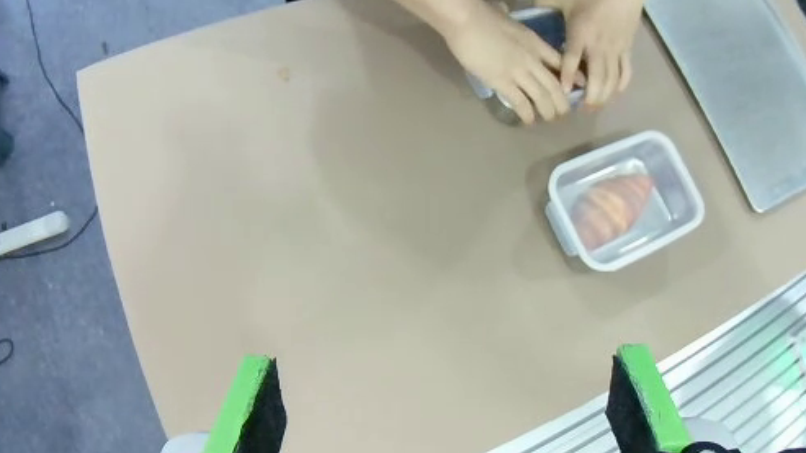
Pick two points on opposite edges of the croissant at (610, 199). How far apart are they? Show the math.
Real span: about 6.5 cm
Opposite edges: (601, 182), (627, 230)
Apparent span = sqrt((627 - 601)^2 + (230 - 182)^2) = 55 px
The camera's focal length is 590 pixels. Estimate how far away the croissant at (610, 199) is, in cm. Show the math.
Depth = focal length * real span / apparent span = 590 * 6.5 / 55 = 69.7 cm
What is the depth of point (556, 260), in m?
0.692
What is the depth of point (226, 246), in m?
0.616
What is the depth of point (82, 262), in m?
1.350
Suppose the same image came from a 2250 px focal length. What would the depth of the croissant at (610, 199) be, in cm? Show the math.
Depth = focal length * real span / apparent span = 2250 * 6.5 / 55 = 265.9 cm
